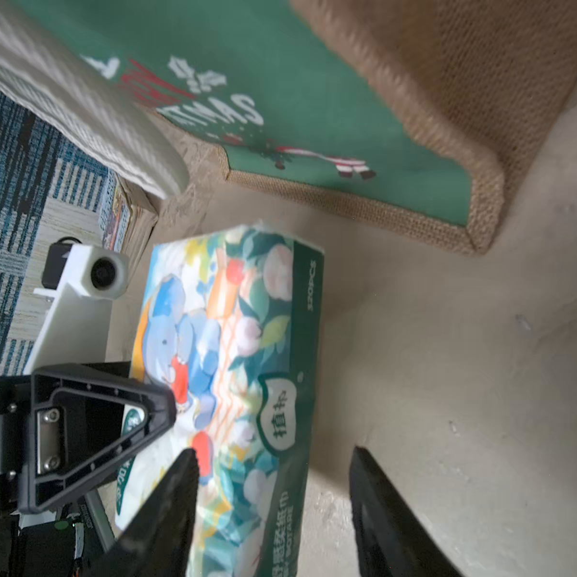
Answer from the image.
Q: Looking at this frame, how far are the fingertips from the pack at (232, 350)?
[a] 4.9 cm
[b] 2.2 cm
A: a
